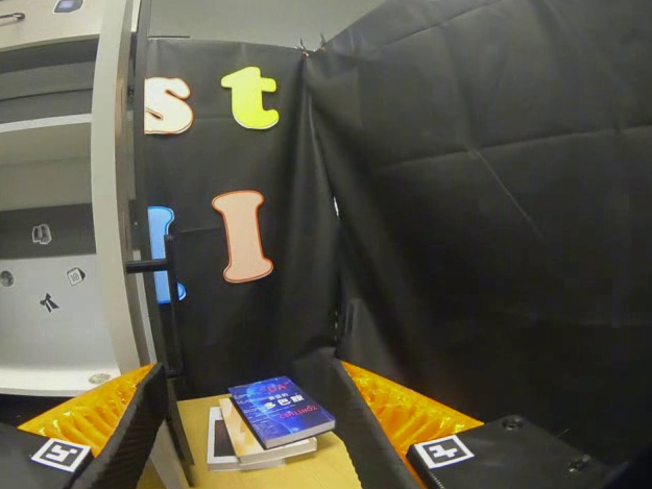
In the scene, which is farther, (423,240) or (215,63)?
(215,63)

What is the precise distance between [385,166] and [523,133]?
0.41 metres

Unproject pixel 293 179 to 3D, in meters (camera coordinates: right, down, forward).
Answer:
(-0.106, -0.250, 1.124)

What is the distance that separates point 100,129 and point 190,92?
3.064 feet

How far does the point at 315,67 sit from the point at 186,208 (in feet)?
2.47

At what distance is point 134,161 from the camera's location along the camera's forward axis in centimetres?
35.5

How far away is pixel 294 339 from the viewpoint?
3.756 ft

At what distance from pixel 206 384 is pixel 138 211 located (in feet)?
2.83

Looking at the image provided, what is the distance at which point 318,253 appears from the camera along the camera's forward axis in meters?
1.14

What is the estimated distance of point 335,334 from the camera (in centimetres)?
117.1

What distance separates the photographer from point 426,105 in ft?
2.36

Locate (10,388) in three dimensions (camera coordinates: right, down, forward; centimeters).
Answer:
(-48.6, 29.0, 31.5)

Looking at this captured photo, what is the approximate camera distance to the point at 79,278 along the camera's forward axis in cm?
58.0

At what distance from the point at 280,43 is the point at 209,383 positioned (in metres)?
1.47

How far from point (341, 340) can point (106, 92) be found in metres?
1.13

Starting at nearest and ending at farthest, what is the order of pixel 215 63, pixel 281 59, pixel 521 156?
pixel 521 156
pixel 215 63
pixel 281 59

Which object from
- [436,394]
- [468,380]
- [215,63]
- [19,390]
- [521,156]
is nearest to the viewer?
[19,390]

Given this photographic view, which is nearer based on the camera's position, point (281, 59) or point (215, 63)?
point (215, 63)

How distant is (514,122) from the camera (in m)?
0.54

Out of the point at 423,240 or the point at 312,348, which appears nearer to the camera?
the point at 423,240

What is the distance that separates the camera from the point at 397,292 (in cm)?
93.7

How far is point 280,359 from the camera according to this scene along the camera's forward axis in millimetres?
1142

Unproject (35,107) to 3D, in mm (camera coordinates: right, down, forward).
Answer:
(-610, -342, 465)
